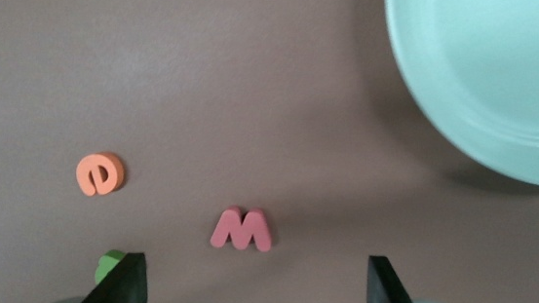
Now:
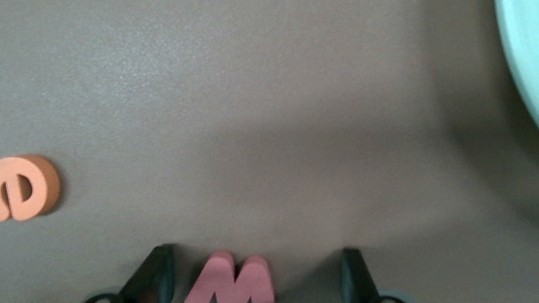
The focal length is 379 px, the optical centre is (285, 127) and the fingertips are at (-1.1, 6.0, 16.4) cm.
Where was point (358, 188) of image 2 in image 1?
[320, 159]
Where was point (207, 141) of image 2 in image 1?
[216, 135]
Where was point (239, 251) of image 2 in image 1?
[243, 204]
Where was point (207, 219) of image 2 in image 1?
[221, 185]
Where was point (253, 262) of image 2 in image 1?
[253, 212]
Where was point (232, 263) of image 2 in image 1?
[239, 213]
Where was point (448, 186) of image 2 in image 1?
[380, 151]
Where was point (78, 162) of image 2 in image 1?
[134, 154]
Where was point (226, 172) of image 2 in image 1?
[230, 154]
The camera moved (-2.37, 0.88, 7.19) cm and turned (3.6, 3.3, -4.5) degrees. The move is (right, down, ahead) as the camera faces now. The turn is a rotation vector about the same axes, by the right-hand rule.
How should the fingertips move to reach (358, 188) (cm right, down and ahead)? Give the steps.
Match in image 1: (320, 159)
Lens distortion: small
Corrected for the turn = (320, 159) rotated by (-3.6, -3.3, 4.5) degrees = (295, 185)
Shift in x = 295 - 358 = -63 px
Pixels from centre = 295 - 285 = 10 px
Depth = (focal length * move right - pixels from centre * move ahead) / shift = (379 * (-2.37) - 10 * 7.19) / (-63) = (-898.23 - 71.9) / (-63) = -970.13 / (-63) = 15.4 cm
Right of the camera = (x - centre x) * depth / focal length = (358 - 285) * 15.4 / 379 = 3.0 cm
Down from the camera = (y - centre y) * depth / focal length = (188 - 127) * 15.4 / 379 = 2.5 cm
Offset = (right, down, depth) - fingertips = (3.0, 2.5, 15.4) - (-1.1, 6.0, 16.4) = (4.1, -3.5, -1.0) cm
Between the fingers? no
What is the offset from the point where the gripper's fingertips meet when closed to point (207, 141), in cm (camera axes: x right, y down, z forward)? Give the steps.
Match in image 1: (216, 135)
Lens distortion: small
Corrected for the turn = (216, 135) rotated by (-3.6, -3.3, 4.5) degrees = (192, 153)
Shift in x = 192 - 207 = -15 px
Pixels from centre = 192 - 285 = -93 px
Depth = (focal length * move right - pixels from centre * move ahead) / shift = (379 * (-2.37) - (-93) * 7.19) / (-15) = (-898.23 - (-668.67)) / (-15) = -229.56 / (-15) = 15.3 cm
Right of the camera = (x - centre x) * depth / focal length = (207 - 285) * 15.3 / 379 = -3.1 cm
Down from the camera = (y - centre y) * depth / focal length = (141 - 127) * 15.3 / 379 = 0.6 cm
Offset = (right, down, depth) - fingertips = (-3.1, 0.6, 15.3) - (-1.1, 6.0, 16.4) = (-2.0, -5.4, -1.1) cm
Between the fingers? no
